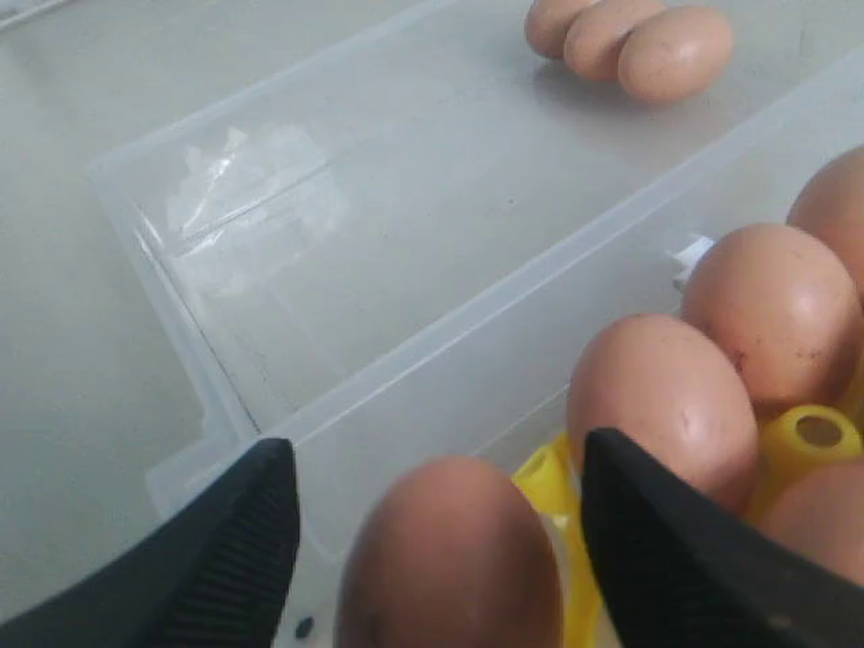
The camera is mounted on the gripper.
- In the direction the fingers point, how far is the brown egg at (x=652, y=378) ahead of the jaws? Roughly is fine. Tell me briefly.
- The brown egg at (x=652, y=378): 30 millimeters.
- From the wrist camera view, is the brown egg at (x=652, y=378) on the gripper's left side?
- No.
